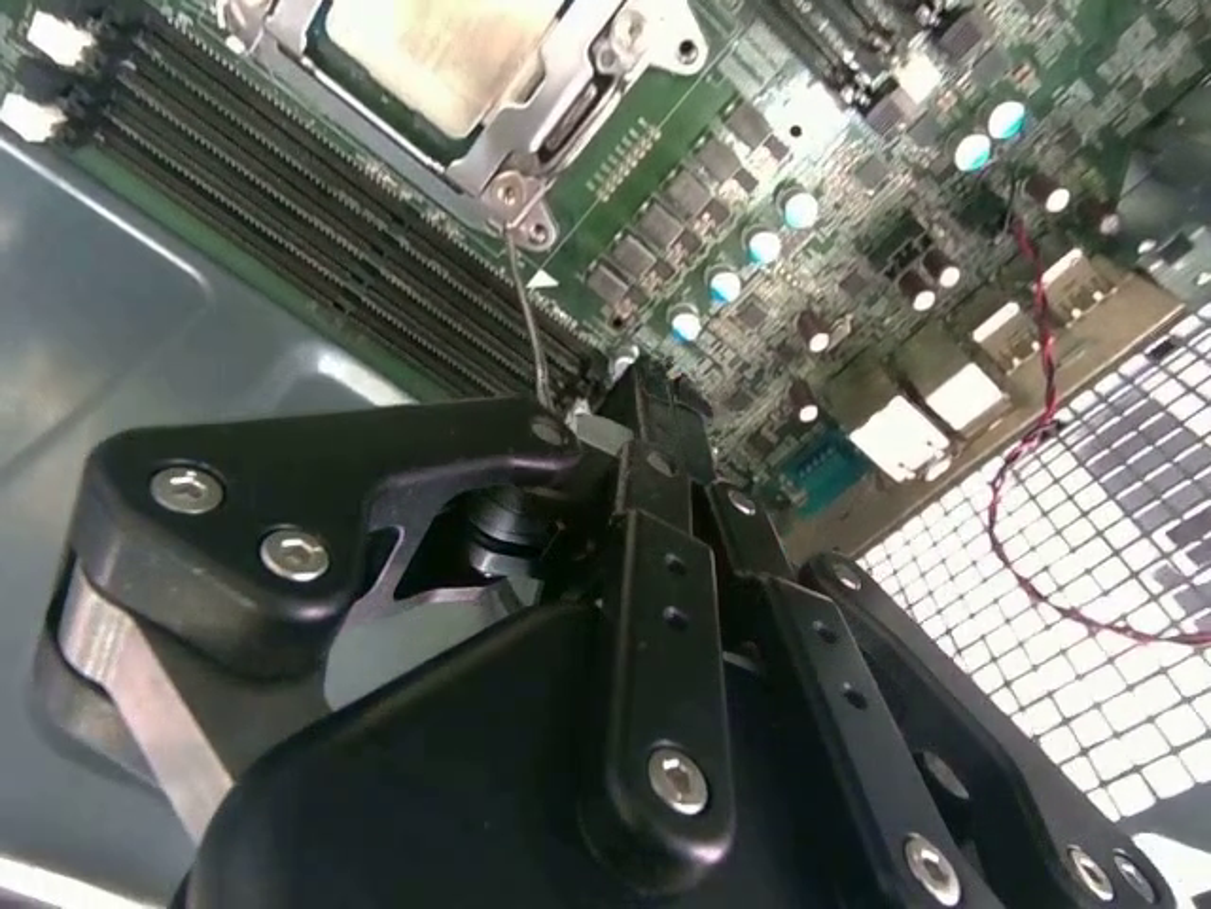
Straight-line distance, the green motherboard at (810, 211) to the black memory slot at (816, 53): three centimetres.
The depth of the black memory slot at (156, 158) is nineteen centimetres.
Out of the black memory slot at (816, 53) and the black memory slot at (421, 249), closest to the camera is the black memory slot at (816, 53).
